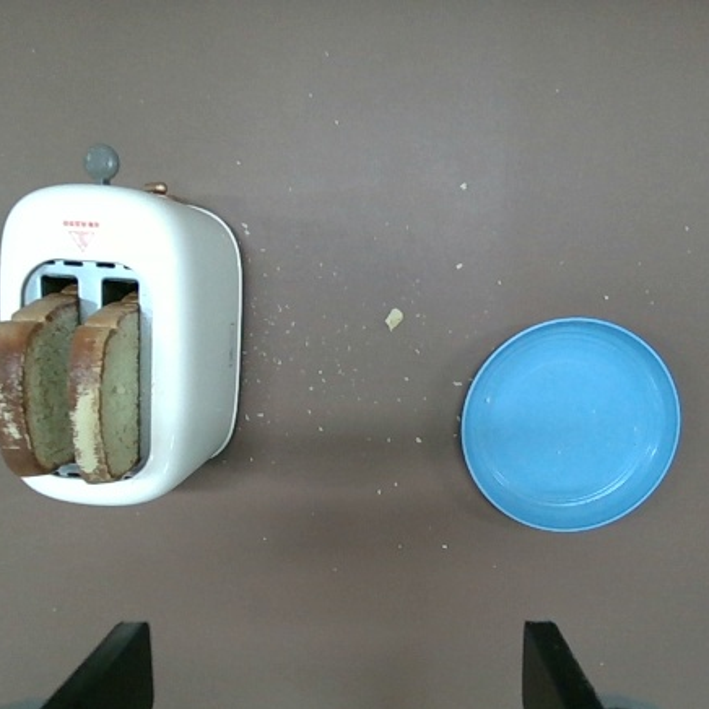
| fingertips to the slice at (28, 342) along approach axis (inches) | 8.1 |
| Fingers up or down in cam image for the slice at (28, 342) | up |
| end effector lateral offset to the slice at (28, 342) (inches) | 7.6 left |
